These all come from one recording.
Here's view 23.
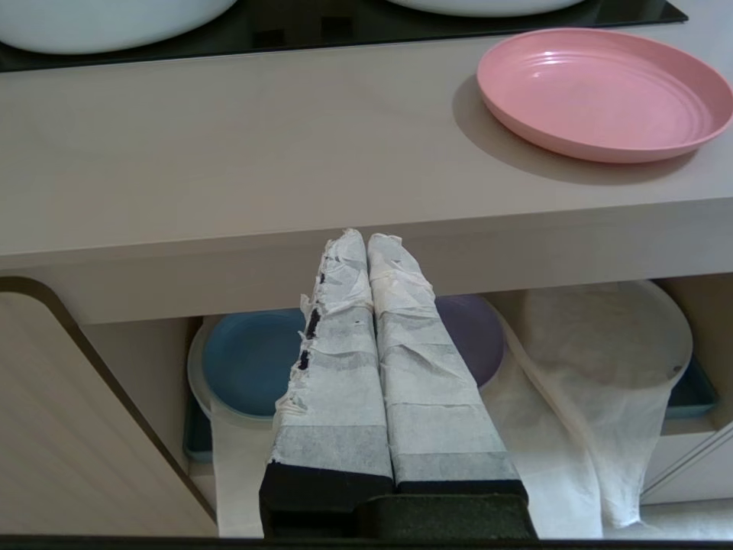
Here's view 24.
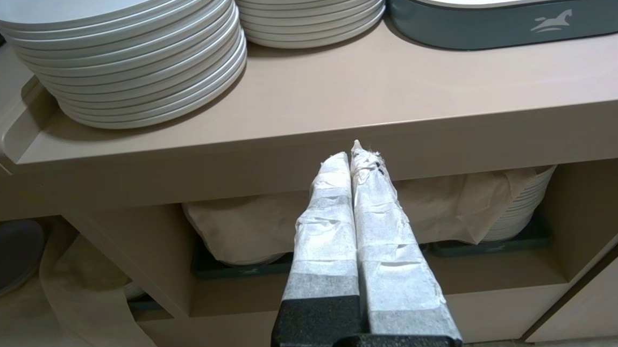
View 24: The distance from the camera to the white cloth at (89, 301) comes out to 73.7 centimetres.
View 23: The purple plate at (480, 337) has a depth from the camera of 77.2 centimetres.
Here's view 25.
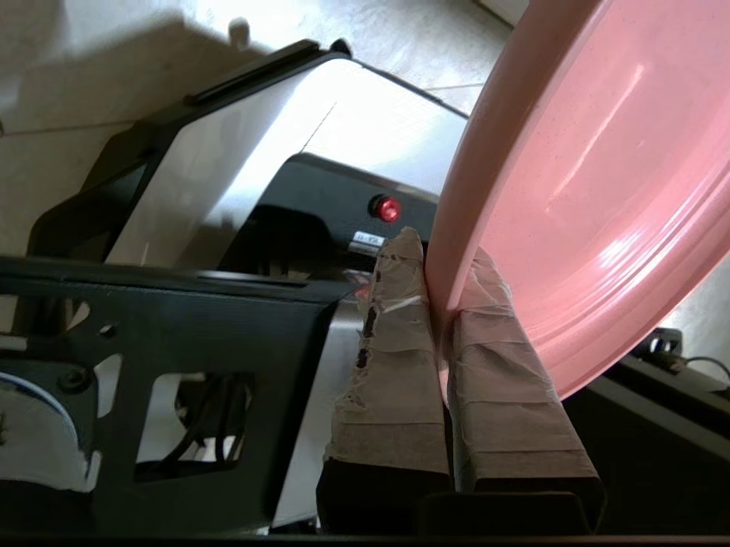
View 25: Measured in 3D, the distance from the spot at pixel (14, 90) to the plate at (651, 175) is 62.2 centimetres.
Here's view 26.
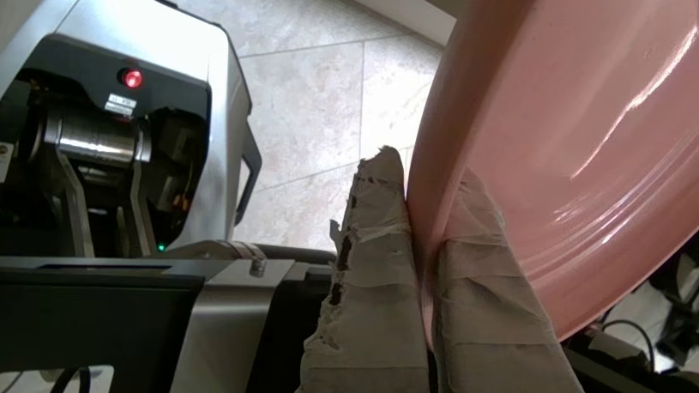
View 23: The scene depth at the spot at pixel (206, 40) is 52.2 centimetres.
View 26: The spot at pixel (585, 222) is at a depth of 20.8 centimetres.
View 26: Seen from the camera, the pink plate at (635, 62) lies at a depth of 18.0 centimetres.
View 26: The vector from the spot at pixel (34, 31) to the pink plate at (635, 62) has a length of 80.7 centimetres.
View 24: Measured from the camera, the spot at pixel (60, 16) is 30.7 centimetres away.
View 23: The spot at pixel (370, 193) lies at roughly 36.7 centimetres from the camera.
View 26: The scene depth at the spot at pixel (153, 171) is 95.9 centimetres.
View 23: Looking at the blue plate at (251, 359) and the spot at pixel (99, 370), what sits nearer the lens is the spot at pixel (99, 370).
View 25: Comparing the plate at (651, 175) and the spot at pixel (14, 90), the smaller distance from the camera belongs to the plate at (651, 175).
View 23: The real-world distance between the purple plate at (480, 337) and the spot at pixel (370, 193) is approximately 46.8 centimetres.
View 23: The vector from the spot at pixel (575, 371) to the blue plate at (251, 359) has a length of 49.1 centimetres.
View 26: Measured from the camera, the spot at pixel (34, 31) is 76.7 centimetres away.
